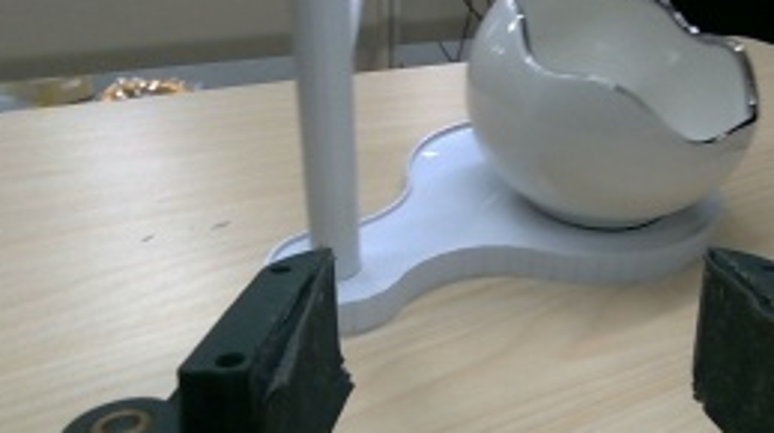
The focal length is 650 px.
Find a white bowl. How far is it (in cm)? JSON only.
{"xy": [611, 94], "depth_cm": 24.2}
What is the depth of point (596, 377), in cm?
23.6
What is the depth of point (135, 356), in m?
0.23
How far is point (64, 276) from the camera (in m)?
0.27
